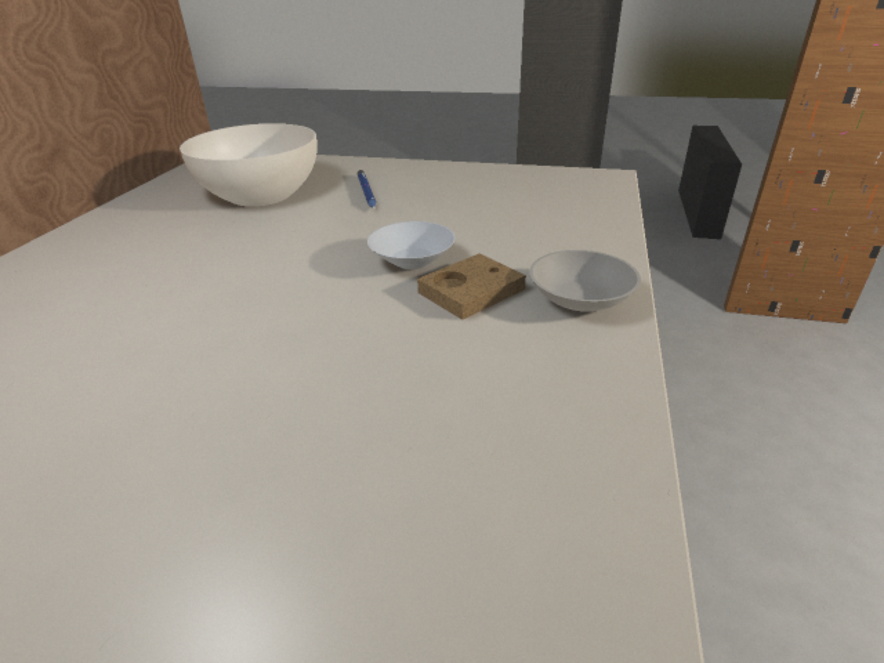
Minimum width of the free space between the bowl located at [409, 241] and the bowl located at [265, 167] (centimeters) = 18.4
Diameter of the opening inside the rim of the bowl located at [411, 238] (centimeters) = 9.1
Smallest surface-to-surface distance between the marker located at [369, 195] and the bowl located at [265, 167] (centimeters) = 6.9
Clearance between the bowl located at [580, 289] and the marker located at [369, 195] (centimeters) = 26.7
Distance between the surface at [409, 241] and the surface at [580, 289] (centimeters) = 20.2
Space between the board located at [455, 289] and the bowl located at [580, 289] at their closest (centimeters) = 0.9
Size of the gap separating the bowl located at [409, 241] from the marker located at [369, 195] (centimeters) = 10.8
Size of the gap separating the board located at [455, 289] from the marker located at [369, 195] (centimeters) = 20.2
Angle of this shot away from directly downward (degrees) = 56
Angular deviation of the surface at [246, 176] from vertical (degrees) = 14
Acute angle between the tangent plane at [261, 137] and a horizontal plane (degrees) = 79
